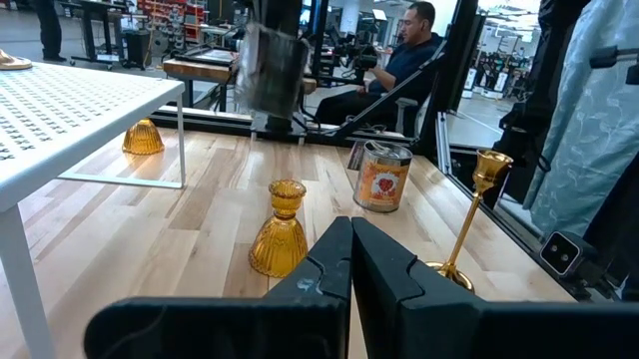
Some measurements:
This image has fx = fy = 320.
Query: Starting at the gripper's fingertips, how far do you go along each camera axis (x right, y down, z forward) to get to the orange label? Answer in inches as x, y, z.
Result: (3.2, -1.0, 14.9)
